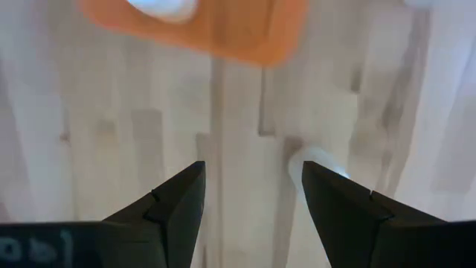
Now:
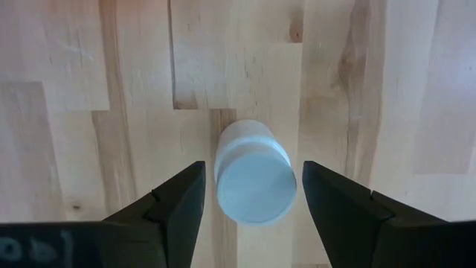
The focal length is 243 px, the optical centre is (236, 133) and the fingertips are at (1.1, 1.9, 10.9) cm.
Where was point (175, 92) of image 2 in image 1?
[261, 123]
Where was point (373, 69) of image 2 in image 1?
[408, 116]
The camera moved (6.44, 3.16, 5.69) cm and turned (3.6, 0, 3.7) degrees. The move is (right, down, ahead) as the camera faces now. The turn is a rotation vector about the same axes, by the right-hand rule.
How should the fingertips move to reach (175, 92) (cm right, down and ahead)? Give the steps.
Same point in image 1: (261, 123)
Lens distortion: small
Corrected for the turn = (261, 123) rotated by (-3.6, 0, -3.7) degrees = (261, 137)
Parallax in x = 261 − 175 = 86 px
Pixels from centre = 261 − 236 = 25 px
Depth = (focal length × move right − pixels from centre × move ahead) / parallax = (243 × 6.44 − 25 × 5.69) / 86 = (1564.92 − 142.25) / 86 = 1422.67 / 86 = 16.5 cm
Right of the camera = (x − centre x) × depth / focal length = (175 − 236) × 16.5 / 243 = -4.1 cm
Down from the camera = (y − centre y) × depth / focal length = (92 − 133) × 16.5 / 243 = -2.8 cm
Offset = (right, down, depth) − fingertips = (-4.1, -2.8, 16.5) − (1.1, 1.9, 10.9) = (-5.2, -4.7, 5.6) cm
If I closed now, would that point be between the fingertips? no
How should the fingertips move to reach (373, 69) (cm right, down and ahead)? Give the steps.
Same point in image 1: (408, 116)
Lens distortion: small
Corrected for the turn = (408, 116) rotated by (-3.6, 0, -3.7) degrees = (406, 120)
Parallax in y = 120 − 69 = 51 px
Pixels from centre = 120 − 133 = -13 px
Depth = (focal length × move down − pixels from centre × move ahead) / parallax = (243 × 3.16 − (-13) × 5.69) / 51 = (767.88 − (-73.97)) / 51 = 841.85 / 51 = 16.5 cm
Right of the camera = (x − centre x) × depth / focal length = (373 − 236) × 16.5 / 243 = 9.3 cm
Down from the camera = (y − centre y) × depth / focal length = (69 − 133) × 16.5 / 243 = -4.3 cm
Offset = (right, down, depth) − fingertips = (9.3, -4.3, 16.5) − (1.1, 1.9, 10.9) = (8.2, -6.2, 5.6) cm
If I closed now, would that point be between the fingertips? no
